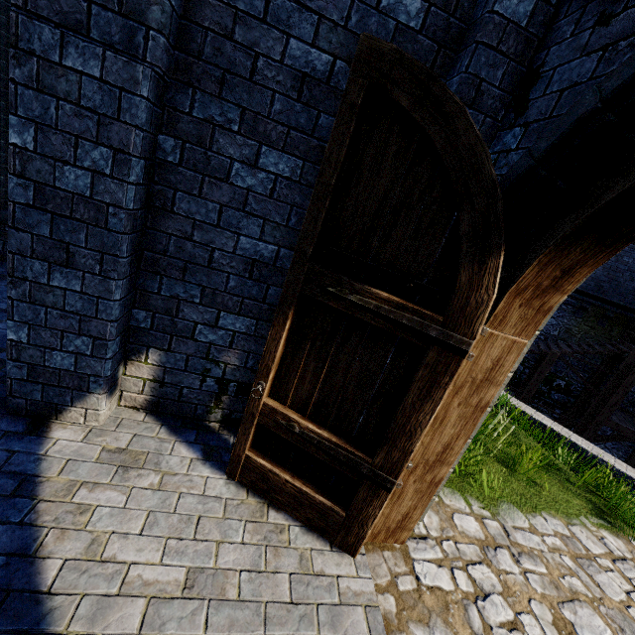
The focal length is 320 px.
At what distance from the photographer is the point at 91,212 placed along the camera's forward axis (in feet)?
7.66

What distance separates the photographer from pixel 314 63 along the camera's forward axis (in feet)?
7.93

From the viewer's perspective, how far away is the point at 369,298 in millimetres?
2152

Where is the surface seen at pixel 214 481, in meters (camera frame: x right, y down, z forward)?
(-0.94, 1.50, 2.89)

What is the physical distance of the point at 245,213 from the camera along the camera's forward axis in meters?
2.76

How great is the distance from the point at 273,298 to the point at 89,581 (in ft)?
7.74

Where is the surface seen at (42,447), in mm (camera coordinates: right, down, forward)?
(-2302, 1091, 2654)

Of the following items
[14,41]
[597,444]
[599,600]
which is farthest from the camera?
[597,444]

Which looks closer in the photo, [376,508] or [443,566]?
[376,508]

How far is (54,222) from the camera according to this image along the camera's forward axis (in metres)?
2.33

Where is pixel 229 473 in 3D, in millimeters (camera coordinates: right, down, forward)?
(-811, 1443, 2932)

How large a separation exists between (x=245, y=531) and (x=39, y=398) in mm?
2163

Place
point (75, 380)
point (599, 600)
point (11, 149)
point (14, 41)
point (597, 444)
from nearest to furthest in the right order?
point (14, 41)
point (11, 149)
point (75, 380)
point (599, 600)
point (597, 444)

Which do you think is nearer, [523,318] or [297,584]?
[523,318]

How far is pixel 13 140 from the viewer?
2.11 metres

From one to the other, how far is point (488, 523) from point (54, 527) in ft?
13.3

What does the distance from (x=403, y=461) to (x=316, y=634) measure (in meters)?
1.25

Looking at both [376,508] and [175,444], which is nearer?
[376,508]

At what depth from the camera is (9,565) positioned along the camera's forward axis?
1930 millimetres

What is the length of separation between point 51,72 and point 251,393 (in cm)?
252

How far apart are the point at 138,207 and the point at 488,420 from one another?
656 centimetres

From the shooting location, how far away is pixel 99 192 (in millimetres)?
2293

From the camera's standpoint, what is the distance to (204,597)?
2.10 m
